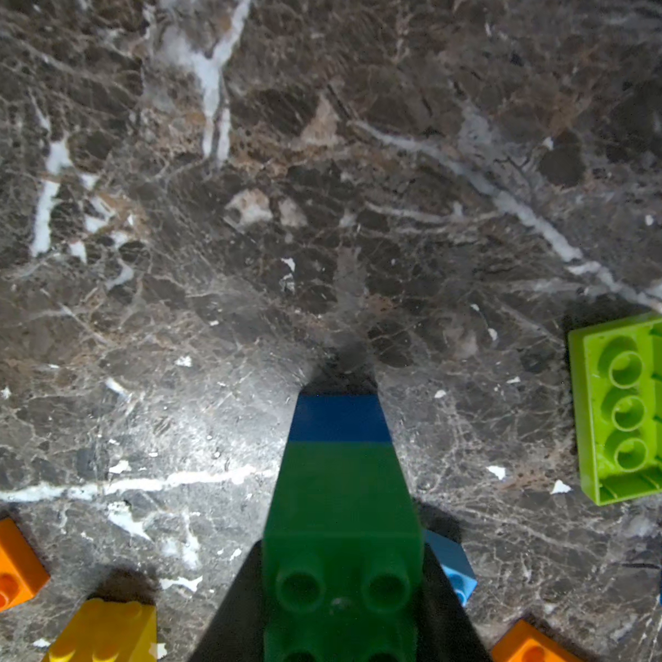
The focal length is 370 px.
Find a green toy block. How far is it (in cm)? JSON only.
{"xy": [623, 352], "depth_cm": 13.2}
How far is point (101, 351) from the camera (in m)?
0.14
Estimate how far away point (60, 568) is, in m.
0.16
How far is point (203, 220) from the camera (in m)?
0.13
